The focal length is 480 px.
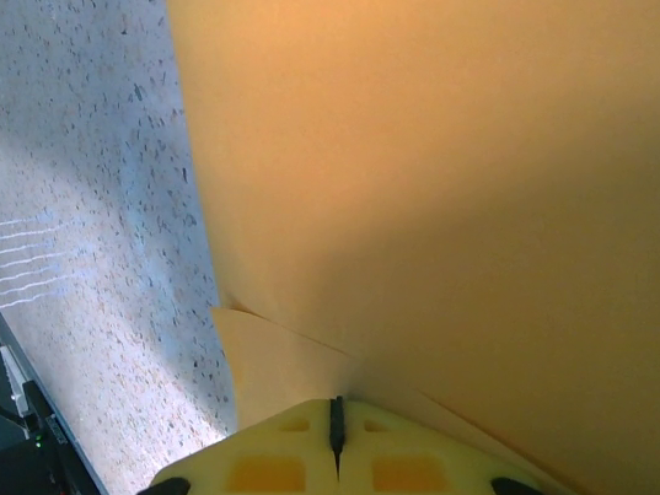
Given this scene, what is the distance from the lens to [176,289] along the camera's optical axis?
5.67 inches

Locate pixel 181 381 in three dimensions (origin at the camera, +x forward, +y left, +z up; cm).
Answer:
(16.1, 5.0, -4.5)

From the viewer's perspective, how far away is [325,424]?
0.079 meters

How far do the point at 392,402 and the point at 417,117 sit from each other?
0.048m

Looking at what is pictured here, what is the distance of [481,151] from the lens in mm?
60

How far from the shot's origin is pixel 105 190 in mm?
171

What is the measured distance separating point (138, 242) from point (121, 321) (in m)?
0.053

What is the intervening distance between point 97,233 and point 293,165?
0.439ft

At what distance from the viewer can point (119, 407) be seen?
23.5cm

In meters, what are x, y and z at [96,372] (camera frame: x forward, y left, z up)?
(0.254, 0.124, -0.067)

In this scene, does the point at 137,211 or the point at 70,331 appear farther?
the point at 70,331

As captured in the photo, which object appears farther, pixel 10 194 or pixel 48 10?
pixel 10 194

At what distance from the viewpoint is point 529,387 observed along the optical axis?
0.063 meters

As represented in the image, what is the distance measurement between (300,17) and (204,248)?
0.065 metres

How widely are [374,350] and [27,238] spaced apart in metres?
0.304

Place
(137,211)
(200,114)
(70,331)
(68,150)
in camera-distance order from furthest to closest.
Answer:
(70,331) > (68,150) > (137,211) > (200,114)

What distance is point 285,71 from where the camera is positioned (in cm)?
8.3

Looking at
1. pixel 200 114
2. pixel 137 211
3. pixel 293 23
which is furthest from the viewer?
pixel 137 211

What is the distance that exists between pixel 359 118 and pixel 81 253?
0.185 m

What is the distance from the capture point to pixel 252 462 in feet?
0.232

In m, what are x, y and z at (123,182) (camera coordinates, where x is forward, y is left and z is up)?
(0.156, 0.067, 0.021)

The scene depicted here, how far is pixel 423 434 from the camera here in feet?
0.246

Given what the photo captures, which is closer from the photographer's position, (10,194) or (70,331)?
(70,331)
